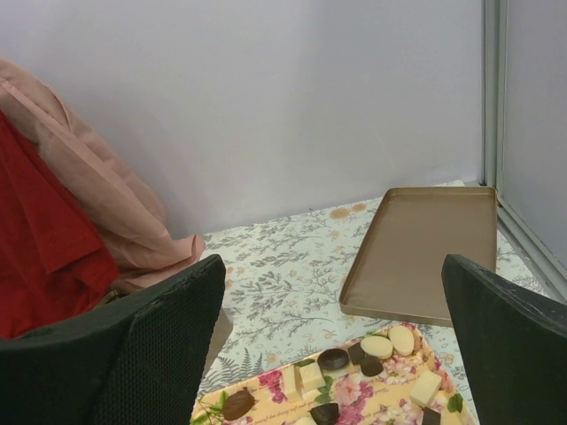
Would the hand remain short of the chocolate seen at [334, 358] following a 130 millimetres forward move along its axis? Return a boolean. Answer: False
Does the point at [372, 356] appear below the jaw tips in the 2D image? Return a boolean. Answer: True
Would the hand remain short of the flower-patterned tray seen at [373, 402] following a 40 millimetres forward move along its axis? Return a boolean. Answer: False
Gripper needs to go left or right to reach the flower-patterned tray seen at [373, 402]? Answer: Right
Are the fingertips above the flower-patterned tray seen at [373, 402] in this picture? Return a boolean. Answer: True
